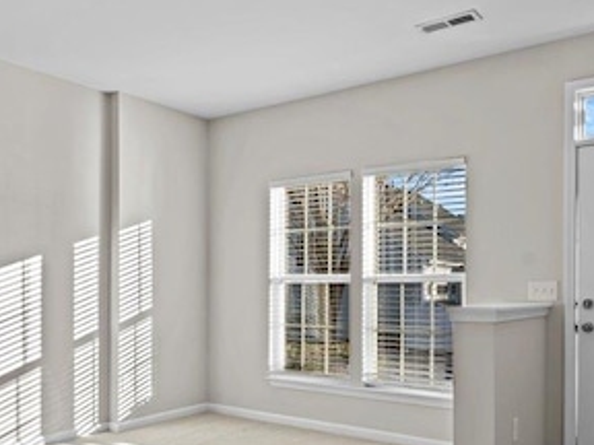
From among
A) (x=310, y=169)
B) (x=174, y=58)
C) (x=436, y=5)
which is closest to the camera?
(x=436, y=5)

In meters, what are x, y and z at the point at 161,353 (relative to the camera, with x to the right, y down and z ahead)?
(-1.19, 1.15, 5.41)

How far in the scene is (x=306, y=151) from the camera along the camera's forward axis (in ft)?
18.0

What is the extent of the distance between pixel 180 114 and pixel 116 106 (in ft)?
2.47

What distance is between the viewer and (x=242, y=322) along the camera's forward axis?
223 inches

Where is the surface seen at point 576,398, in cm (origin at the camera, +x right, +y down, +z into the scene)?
(175, 113, 408)

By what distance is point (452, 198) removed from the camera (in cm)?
475

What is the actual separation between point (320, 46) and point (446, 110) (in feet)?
3.48

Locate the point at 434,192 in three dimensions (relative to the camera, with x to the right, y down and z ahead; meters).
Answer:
(0.99, -0.20, 4.84)

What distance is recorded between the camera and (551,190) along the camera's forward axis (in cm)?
432

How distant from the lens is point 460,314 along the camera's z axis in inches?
132

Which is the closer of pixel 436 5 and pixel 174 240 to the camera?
pixel 436 5

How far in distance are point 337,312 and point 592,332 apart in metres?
1.92

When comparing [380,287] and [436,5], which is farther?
[380,287]

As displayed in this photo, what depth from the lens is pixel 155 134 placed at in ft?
18.3

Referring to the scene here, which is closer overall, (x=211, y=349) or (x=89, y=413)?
(x=89, y=413)

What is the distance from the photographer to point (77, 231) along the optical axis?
4.86 m

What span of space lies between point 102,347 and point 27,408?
0.79 m

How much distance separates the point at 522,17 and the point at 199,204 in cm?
309

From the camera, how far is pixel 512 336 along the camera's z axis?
3.56 meters

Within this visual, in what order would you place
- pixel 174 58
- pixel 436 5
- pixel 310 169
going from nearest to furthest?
1. pixel 436 5
2. pixel 174 58
3. pixel 310 169

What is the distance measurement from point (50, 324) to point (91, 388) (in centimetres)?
66

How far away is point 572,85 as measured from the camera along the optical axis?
4.31 metres
